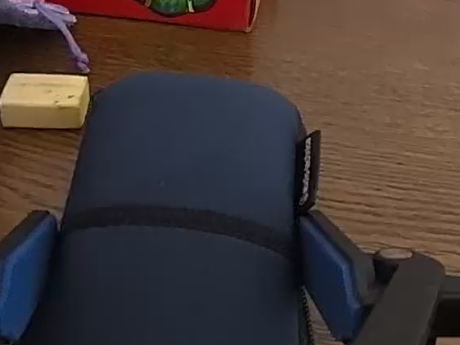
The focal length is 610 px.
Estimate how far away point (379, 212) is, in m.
0.190
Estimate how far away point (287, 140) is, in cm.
15.4
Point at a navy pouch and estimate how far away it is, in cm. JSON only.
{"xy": [174, 291], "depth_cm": 11.4}
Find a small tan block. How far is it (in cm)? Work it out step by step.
Position in the image: (34, 100)
Endpoints: (43, 128), (44, 74)
Size in pixels = √((44 - 43)² + (128 - 74)²) = 54 px
Actual size ≈ 2.1 cm
Depth = focal length · actual size / size in pixels = 610 · 2.1 / 54 = 23.7 cm
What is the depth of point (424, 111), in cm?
23.6
